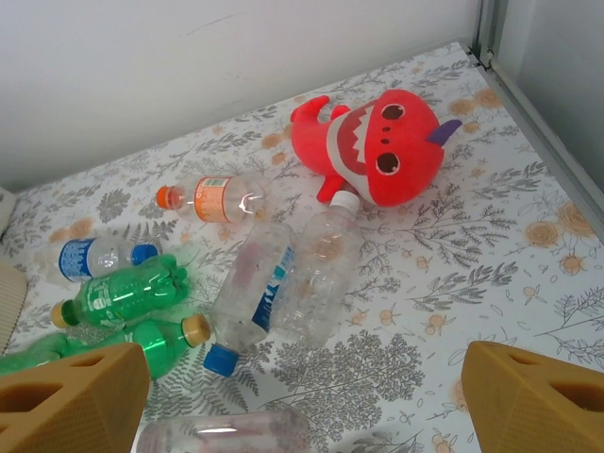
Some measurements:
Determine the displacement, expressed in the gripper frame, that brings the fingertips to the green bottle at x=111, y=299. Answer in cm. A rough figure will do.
Move the gripper 21 centimetres to the left, 18 centimetres down and 26 centimetres forward.
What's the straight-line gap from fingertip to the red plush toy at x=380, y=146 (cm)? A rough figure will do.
Distance is 31 centimetres.
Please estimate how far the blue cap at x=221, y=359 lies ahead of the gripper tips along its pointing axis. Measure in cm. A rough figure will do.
19 centimetres in the pointing direction.
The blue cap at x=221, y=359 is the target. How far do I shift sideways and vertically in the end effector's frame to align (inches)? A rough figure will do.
To line the gripper up with the blue cap at x=221, y=359 in its own frame, it should move 3 inches to the left and 8 inches down.
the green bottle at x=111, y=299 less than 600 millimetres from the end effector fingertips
yes
